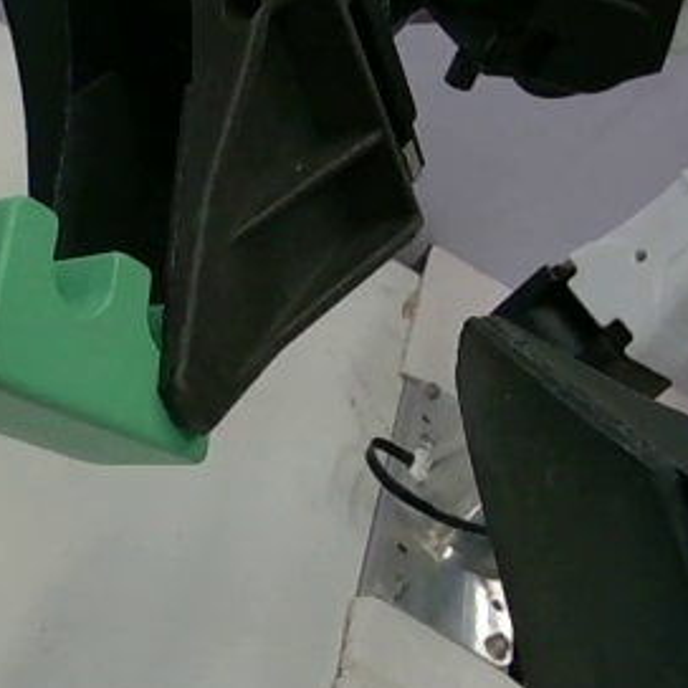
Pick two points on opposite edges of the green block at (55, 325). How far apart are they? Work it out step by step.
True size ≈ 3.1 cm
Edges: (18, 437), (77, 262)
Size in pixels = √((77 − 18)² + (437 − 262)²) = 185 px
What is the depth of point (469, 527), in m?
0.554
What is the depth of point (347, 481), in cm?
57.7
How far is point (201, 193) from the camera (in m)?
0.179
